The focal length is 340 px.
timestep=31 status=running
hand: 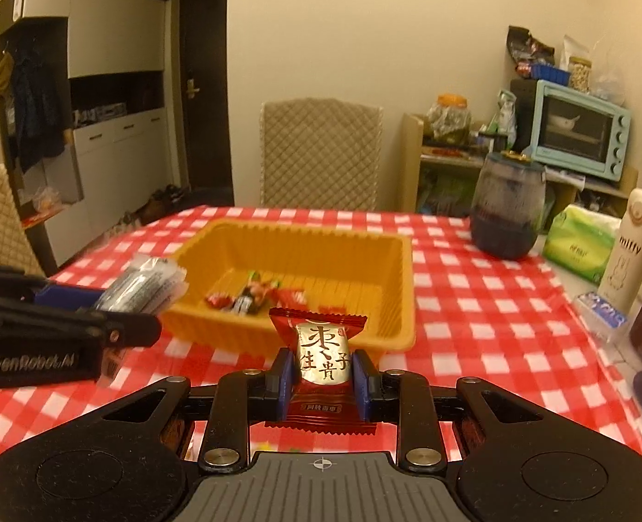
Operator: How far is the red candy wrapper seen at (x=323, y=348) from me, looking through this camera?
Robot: 136 millimetres
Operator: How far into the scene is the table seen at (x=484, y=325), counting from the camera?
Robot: 369 millimetres
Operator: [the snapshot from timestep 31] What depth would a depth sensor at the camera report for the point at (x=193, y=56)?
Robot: 2651 millimetres
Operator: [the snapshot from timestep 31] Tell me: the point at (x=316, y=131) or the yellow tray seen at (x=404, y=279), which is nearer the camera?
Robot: the yellow tray seen at (x=404, y=279)
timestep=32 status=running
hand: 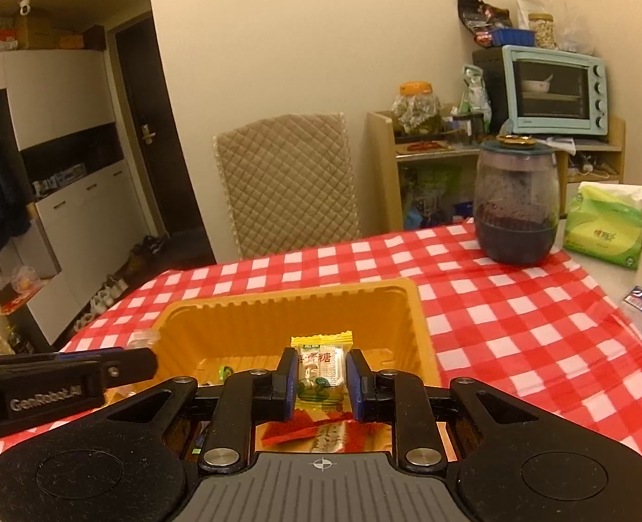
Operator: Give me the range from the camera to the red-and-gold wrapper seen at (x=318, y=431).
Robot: 233 millimetres
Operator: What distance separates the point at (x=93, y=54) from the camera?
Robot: 2081 millimetres
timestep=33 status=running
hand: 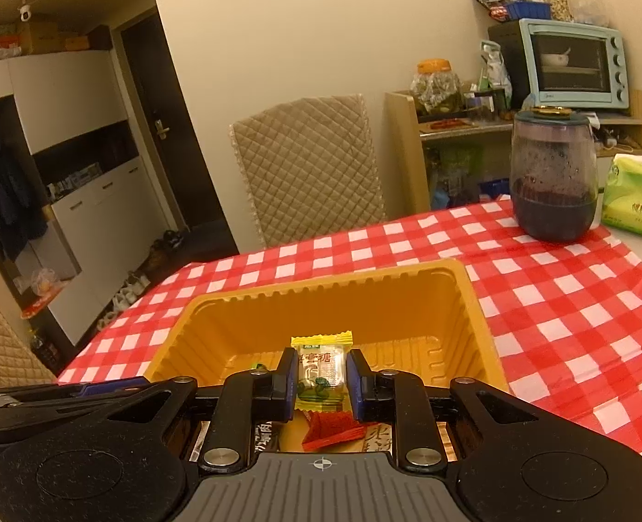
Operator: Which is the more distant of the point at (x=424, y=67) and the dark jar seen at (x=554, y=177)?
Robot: the point at (x=424, y=67)
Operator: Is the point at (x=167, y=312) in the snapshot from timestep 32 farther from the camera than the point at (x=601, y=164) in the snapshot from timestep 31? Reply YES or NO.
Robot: NO
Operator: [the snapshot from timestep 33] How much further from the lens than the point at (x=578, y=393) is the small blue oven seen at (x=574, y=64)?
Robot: 562 millimetres
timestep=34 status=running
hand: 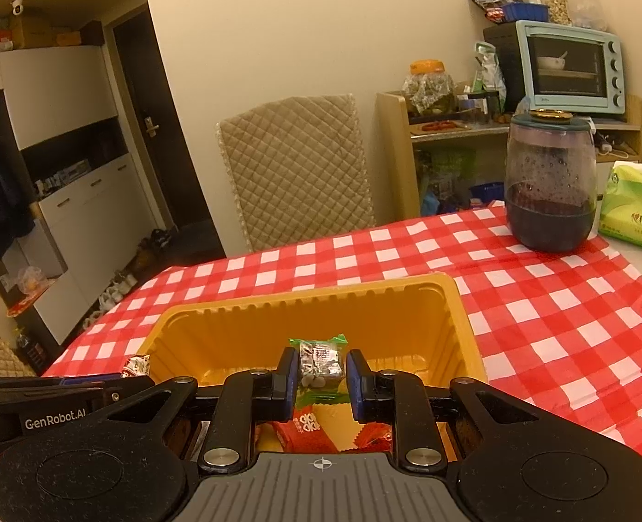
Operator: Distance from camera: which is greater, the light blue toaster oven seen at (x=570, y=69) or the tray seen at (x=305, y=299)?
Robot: the light blue toaster oven
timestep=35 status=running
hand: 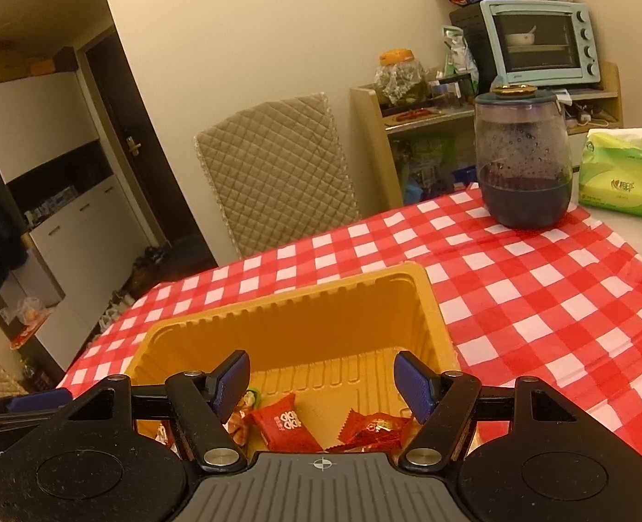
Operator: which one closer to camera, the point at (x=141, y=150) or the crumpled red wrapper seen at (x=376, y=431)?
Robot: the crumpled red wrapper seen at (x=376, y=431)
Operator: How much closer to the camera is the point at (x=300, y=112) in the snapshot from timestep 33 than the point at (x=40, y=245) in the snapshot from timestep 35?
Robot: 655 millimetres
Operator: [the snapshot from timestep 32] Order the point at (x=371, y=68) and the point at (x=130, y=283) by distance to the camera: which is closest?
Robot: the point at (x=371, y=68)
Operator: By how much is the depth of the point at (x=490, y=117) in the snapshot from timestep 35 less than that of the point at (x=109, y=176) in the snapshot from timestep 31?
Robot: 1839 millimetres
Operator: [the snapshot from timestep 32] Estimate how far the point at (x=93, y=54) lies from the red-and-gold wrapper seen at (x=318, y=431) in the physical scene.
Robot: 3301 millimetres
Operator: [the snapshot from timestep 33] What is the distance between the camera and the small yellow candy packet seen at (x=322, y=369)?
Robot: 129 millimetres
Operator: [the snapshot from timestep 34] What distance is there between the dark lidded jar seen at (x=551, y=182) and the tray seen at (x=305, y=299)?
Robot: 299 millimetres
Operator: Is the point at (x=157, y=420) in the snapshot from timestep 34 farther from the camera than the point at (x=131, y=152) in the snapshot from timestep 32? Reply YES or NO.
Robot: NO
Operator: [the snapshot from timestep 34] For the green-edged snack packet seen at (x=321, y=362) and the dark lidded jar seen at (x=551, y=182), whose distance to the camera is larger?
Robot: the dark lidded jar
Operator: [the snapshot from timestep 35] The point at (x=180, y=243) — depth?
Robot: 3061 millimetres
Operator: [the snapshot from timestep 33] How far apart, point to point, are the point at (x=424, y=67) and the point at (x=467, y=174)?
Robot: 451 millimetres
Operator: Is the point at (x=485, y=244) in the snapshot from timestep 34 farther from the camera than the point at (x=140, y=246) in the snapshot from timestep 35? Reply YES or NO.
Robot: NO
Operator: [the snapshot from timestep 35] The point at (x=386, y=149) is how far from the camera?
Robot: 870 millimetres
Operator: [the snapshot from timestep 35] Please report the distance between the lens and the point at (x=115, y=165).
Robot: 2589 millimetres
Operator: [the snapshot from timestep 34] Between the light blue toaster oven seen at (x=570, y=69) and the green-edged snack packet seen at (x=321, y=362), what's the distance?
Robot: 1222 millimetres
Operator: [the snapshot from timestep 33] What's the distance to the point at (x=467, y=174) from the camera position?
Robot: 1216 millimetres
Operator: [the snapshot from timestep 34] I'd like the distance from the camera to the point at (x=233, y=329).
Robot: 309 millimetres
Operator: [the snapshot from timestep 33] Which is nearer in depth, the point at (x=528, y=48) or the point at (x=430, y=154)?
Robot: the point at (x=528, y=48)
